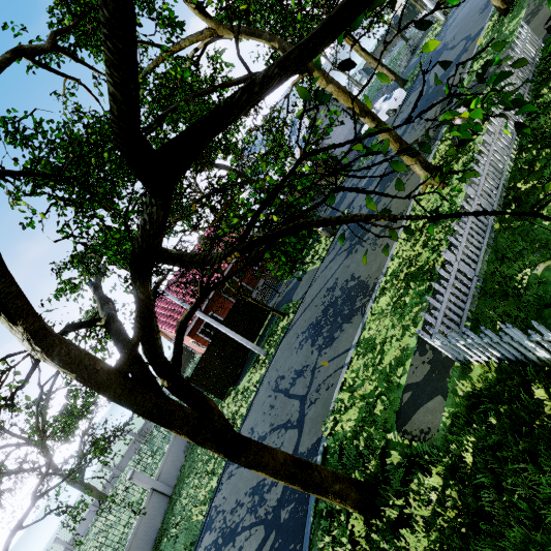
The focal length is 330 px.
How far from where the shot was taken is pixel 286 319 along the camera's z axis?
1849cm

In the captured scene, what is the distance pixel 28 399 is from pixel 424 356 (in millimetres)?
8101

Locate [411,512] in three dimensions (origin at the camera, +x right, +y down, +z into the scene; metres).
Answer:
(2.33, 4.02, 5.60)

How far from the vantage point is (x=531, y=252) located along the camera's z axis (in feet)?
21.1

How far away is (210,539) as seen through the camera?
11.6 metres

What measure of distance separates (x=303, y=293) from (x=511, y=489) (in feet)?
47.4

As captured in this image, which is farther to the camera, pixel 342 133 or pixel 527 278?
pixel 342 133

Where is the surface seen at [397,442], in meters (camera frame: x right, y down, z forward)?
(2.56, 3.50, 6.89)

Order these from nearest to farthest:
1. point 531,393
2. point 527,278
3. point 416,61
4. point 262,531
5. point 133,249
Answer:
1. point 133,249
2. point 531,393
3. point 527,278
4. point 262,531
5. point 416,61

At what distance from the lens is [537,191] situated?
7169 mm

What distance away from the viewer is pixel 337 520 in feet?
23.6

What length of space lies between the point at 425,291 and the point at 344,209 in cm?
1371

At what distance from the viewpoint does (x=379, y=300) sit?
35.3 ft

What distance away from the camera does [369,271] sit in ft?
42.4

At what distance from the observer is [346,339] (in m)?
11.4

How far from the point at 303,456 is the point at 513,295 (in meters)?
6.99

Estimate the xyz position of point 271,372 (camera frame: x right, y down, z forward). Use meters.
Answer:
(-0.17, 4.64, 15.88)

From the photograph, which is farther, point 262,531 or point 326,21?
point 262,531

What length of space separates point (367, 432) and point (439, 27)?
36.8 meters

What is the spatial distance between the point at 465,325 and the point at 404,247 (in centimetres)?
505

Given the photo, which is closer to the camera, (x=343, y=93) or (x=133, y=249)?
(x=133, y=249)

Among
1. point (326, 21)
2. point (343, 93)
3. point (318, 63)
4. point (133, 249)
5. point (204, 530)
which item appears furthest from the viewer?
point (204, 530)

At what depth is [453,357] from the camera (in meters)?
6.35
